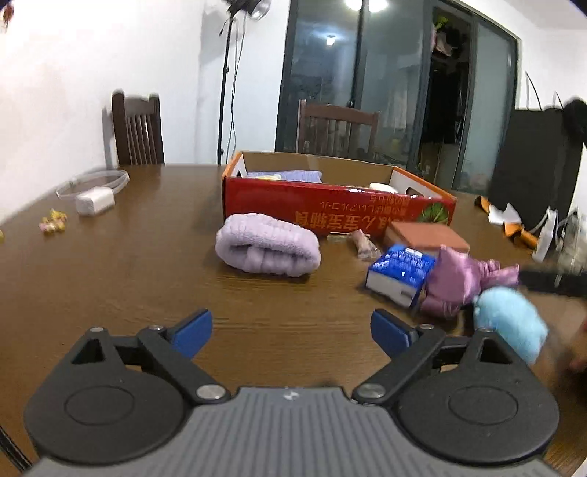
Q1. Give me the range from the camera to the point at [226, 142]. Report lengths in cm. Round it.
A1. Its depth is about 181 centimetres.

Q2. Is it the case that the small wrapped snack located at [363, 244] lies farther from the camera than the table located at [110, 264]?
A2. yes

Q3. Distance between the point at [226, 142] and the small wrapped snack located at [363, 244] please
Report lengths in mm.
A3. I get 1754 millimetres.

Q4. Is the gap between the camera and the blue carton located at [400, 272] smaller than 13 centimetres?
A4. no

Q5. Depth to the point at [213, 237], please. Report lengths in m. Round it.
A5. I'd say 0.32 metres.

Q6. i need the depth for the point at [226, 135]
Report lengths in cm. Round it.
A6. Approximately 179 centimetres.

